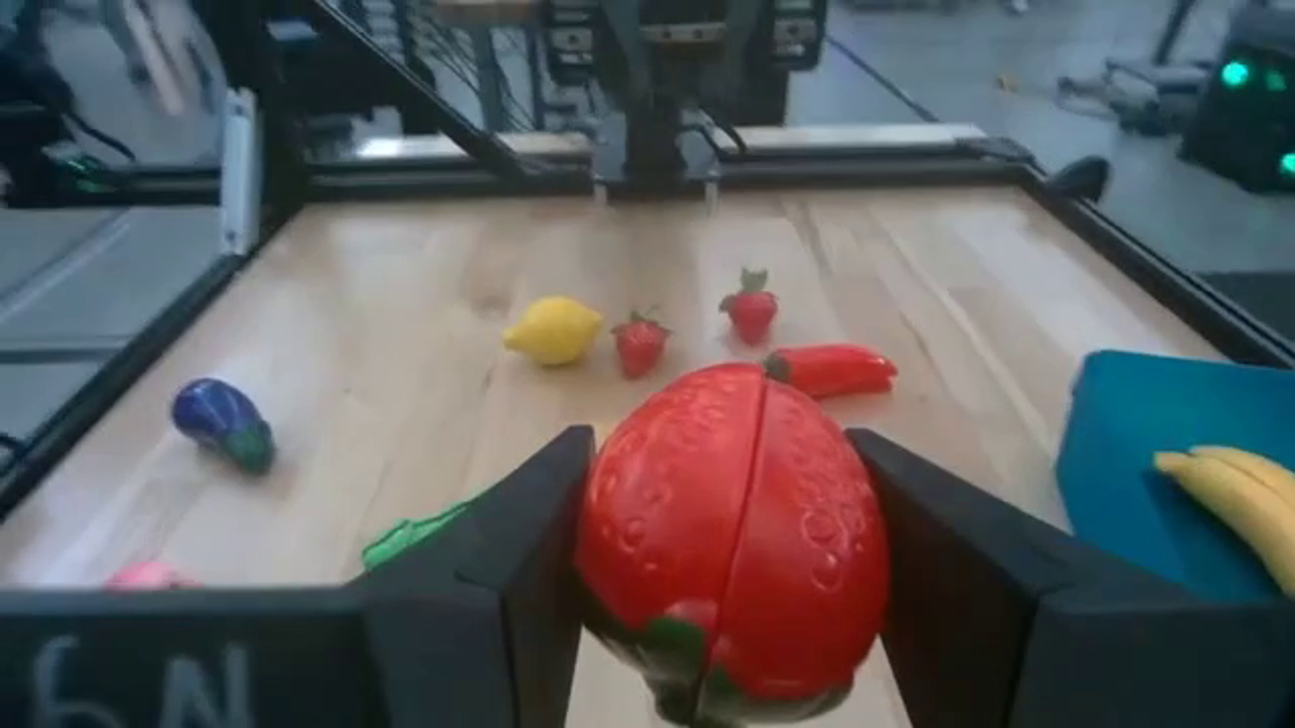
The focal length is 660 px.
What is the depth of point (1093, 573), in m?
0.06
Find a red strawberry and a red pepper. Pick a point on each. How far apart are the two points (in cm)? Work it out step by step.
Red strawberry: pixel (640, 334), depth ≈ 41.2 cm
Red pepper: pixel (830, 371), depth ≈ 38.8 cm
Offset in the image plane ≈ 11.5 cm
Depth offset = 41.2 - 38.8 = 2.4 cm
Straight-line distance = √(offset in the image plane² + depth offset²) = √(11.5² + 2.4²) = 11.7 cm
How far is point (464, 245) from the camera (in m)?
0.58
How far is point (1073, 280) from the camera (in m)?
0.51
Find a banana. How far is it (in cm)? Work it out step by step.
Location: (1225, 488)
Edges: (1227, 522), (1265, 483)
Span in the image = √((1265 - 1227)² + (522 - 483)²) = 54 px
Actual span ≈ 2.3 cm
Depth = focal length × actual span / span in the image = 660 × 2.3 / 54 = 28.1 cm
